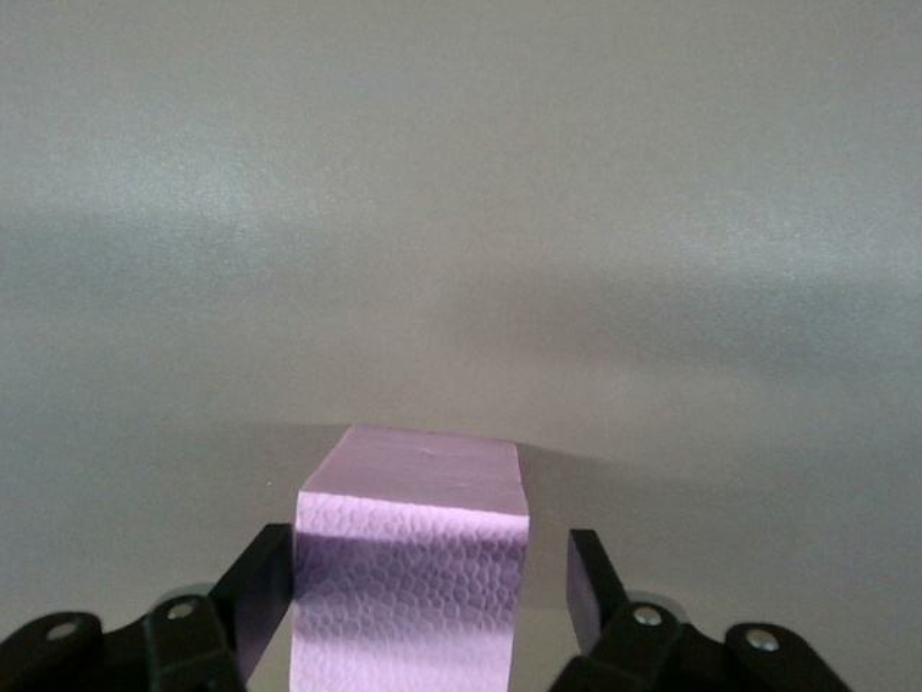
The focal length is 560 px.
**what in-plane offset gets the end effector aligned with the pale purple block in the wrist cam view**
Left: 0.003 meters / up: 0.021 meters

